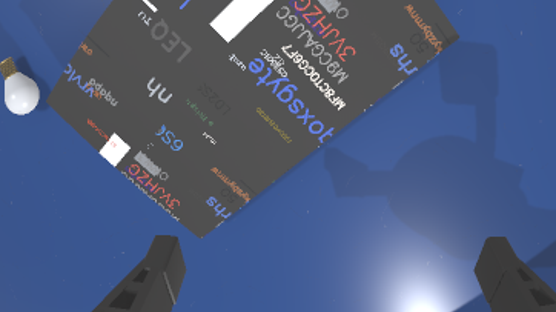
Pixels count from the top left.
what sideways move puts the gripper in line with the book? Answer in mm. Answer: 42mm to the left
Estimate the distance between the fingertips and the bulb. Answer in mm. Answer: around 258mm
How far laterally do the gripper fingers have to travel to be aligned with the spot at pixel (509, 11)? Answer in mm. Answer: 128mm to the right
